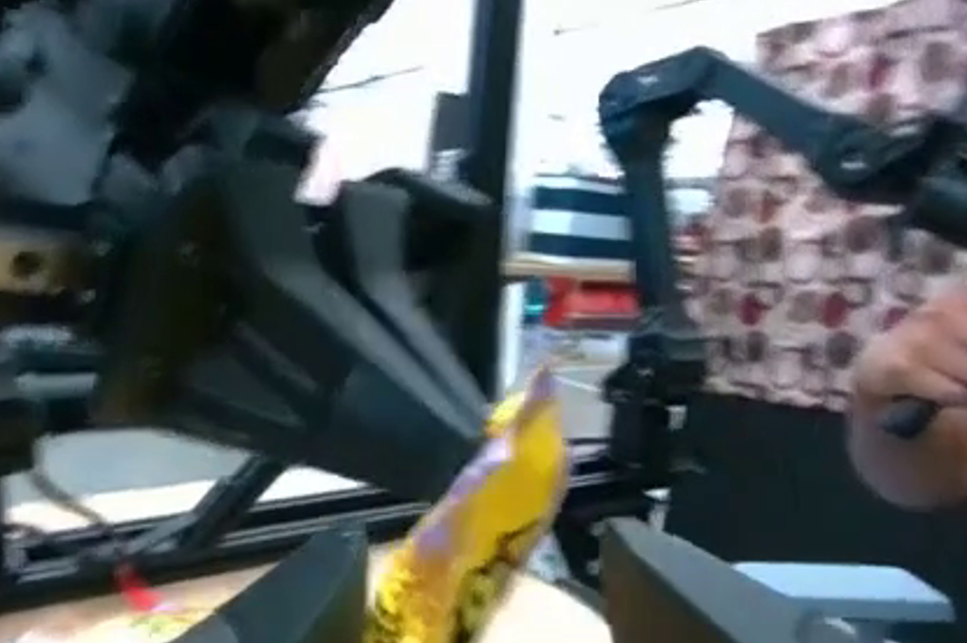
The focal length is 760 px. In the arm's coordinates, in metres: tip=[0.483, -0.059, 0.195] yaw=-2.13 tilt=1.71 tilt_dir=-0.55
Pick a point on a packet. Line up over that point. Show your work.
Packet: pixel (460, 574)
Going straight down, the gripper lands at: (488, 548)
Error right in the image: about -0.004 m
Error up in the image: about -0.006 m
Image right, in the arm's axes = (cos(yaw), sin(yaw)) = (cos(-2.13), sin(-2.13)) = (-0.531, -0.848)
Image up, in the arm's axes = (-sin(yaw), cos(yaw)) = (0.848, -0.531)
Move = error right * image right + error up * image up = -0.004 * (-0.531, -0.848) + (-0.006) * (0.848, -0.531) = (-0.003, 0.007) m
Goal = tip + move = (0.483, -0.059) + (-0.003, 0.007) = (0.480, -0.052) m
Length of the move = sqrt((-0.003)^2 + 0.007^2) = 0.008 m
Lined up already (within 0.02 m)? 0.008 < 0.02, so yes
